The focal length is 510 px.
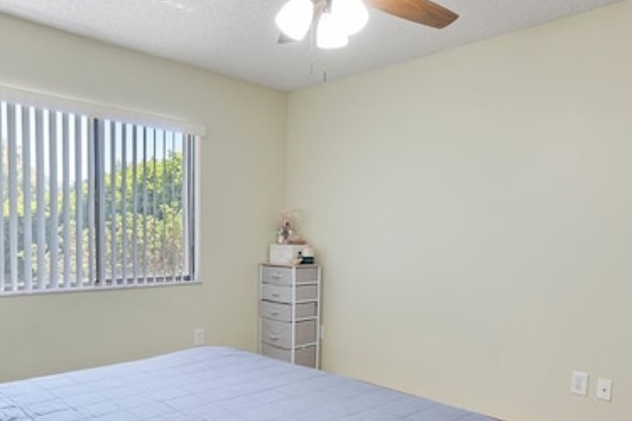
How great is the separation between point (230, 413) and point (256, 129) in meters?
3.06

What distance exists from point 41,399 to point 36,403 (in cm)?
4

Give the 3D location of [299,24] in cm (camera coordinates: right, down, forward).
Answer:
(-6, -71, 202)

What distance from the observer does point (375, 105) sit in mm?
4069

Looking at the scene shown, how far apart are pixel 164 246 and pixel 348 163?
1.62m

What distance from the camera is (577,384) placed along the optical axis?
2947 mm

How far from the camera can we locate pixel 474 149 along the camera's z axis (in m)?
3.50

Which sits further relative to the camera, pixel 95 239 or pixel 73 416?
pixel 95 239

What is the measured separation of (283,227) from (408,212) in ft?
4.08

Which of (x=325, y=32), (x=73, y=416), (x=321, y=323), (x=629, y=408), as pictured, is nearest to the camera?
(x=73, y=416)

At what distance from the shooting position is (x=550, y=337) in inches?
121

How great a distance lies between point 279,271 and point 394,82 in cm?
175

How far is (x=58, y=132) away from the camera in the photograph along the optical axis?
3282mm

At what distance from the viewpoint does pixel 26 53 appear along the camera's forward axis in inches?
124

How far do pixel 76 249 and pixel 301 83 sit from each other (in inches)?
90.1

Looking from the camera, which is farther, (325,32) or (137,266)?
(137,266)

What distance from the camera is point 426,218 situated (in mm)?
3695

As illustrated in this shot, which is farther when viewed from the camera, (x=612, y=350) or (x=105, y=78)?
(x=105, y=78)

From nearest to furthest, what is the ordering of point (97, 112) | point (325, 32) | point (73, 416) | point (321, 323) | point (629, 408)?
1. point (73, 416)
2. point (325, 32)
3. point (629, 408)
4. point (97, 112)
5. point (321, 323)

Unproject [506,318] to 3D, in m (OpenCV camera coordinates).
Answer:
(1.22, 0.70, 3.26)

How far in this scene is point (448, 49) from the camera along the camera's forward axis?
365 centimetres

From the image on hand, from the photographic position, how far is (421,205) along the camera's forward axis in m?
3.74

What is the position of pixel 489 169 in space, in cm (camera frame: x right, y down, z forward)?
(113, -26, 341)
